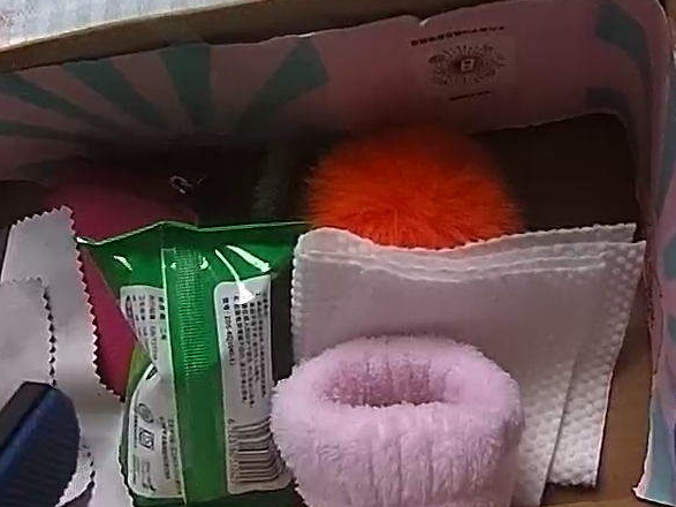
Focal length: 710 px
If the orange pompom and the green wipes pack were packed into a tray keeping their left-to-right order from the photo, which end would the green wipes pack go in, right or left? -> left
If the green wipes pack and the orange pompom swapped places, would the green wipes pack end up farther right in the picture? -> yes
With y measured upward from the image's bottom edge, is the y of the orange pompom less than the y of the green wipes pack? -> no
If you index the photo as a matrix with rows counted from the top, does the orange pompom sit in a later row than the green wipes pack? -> no
